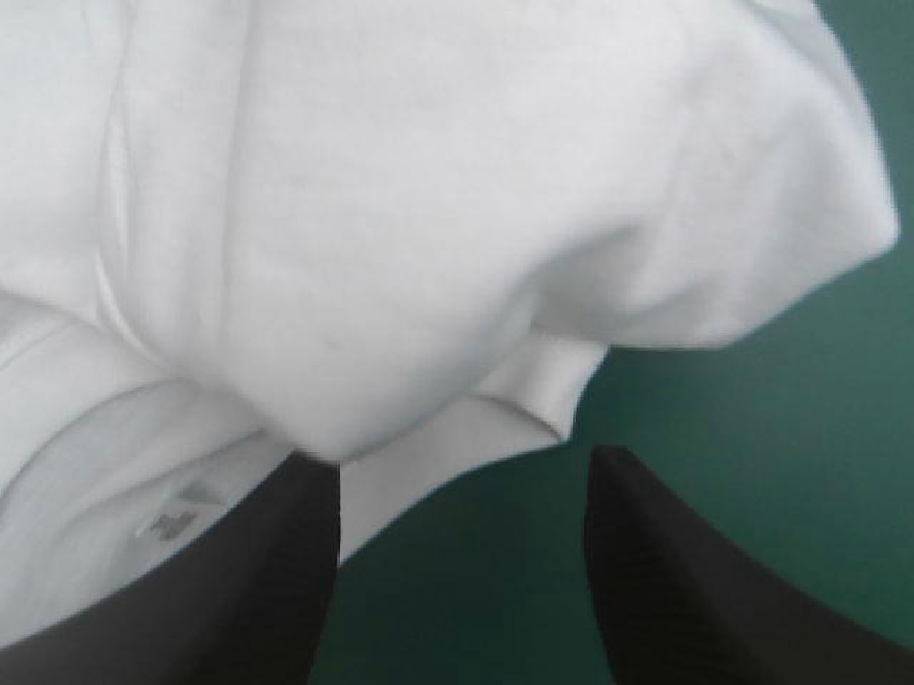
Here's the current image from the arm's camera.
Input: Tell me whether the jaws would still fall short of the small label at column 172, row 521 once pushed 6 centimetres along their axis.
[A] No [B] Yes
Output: A
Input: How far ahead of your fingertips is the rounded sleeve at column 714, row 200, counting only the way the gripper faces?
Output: 0.8 centimetres
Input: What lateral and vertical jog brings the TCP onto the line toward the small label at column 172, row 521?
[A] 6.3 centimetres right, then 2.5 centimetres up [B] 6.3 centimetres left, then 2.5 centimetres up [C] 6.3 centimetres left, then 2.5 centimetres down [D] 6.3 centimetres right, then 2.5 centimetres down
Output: C
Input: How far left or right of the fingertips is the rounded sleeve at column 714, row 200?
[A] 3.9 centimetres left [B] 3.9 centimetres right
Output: B
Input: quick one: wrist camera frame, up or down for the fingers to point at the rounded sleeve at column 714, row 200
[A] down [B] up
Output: B
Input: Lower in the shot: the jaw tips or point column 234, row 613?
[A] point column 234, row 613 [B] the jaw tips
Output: A
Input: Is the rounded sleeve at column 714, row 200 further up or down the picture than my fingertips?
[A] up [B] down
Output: A
